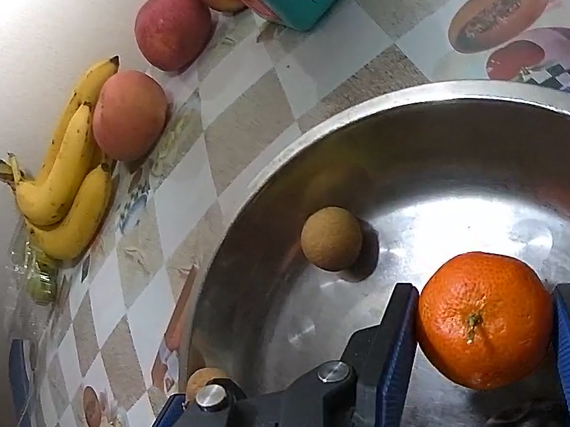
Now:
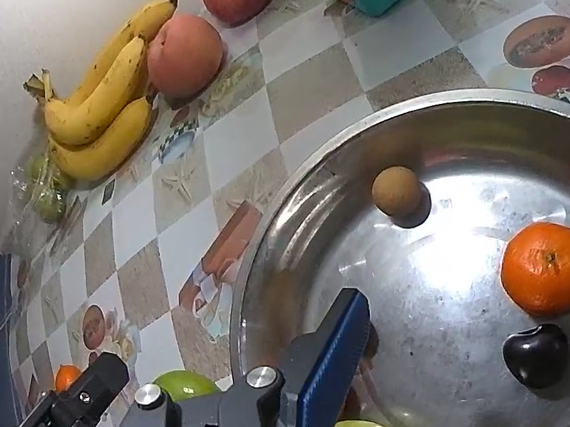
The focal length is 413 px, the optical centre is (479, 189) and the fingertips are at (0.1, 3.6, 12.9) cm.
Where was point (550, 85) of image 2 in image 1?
[511, 67]
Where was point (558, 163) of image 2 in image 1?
[530, 169]
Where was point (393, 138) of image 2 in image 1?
[316, 172]
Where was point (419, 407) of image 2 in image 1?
out of view
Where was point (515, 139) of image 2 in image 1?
[467, 146]
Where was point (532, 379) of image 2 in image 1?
out of view
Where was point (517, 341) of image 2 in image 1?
out of view
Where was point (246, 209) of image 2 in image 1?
[194, 276]
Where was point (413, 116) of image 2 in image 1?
[332, 140]
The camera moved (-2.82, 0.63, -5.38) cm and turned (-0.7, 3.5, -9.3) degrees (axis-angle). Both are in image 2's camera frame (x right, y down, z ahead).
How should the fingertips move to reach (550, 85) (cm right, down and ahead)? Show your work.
Same point in image 1: (511, 67)
Lens distortion: small
Without the rotation = (511, 67) rotated by (0.7, -3.5, 9.3) degrees = (506, 67)
Parallax in x = 506 - 550 = -44 px
Pixels from centre = 506 - 479 = 27 px
Depth = (focal length × move right - pixels from centre × move ahead) / parallax = (413 × (-2.82) - 27 × (-5.38)) / (-44) = (-1164.66 - (-145.26)) / (-44) = -1019.4 / (-44) = 23.2 cm
Right of the camera ≈ 4.1 cm
Down from the camera ≈ -6.1 cm
From the fingertips = (right, down, depth) - fingertips = (4.1, -6.1, 23.2) - (0.1, 3.6, 12.9) = (4.0, -9.7, 10.3) cm
Would the fingertips close on that exact spot? no
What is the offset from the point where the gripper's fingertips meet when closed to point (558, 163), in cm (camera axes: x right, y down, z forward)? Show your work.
Same point in image 1: (530, 169)
Lens distortion: small
Without the rotation = (530, 169) rotated by (0.7, -3.5, 9.3) degrees = (508, 171)
Parallax in x = 508 - 558 = -50 px
Pixels from centre = 508 - 479 = 29 px
Depth = (focal length × move right - pixels from centre × move ahead) / parallax = (413 × (-2.82) - 29 × (-5.38)) / (-50) = (-1164.66 - (-156.02)) / (-50) = -1008.64 / (-50) = 20.2 cm
Right of the camera = (x - centre x) × depth / focal length = (558 - 479) × 20.2 / 413 = 3.9 cm
Down from the camera = (y - centre y) × depth / focal length = (163 - 189) × 20.2 / 413 = -1.3 cm
From the fingertips = (right, down, depth) - fingertips = (3.9, -1.3, 20.2) - (0.1, 3.6, 12.9) = (3.8, -4.9, 7.3) cm
Would the fingertips close on that exact spot? no
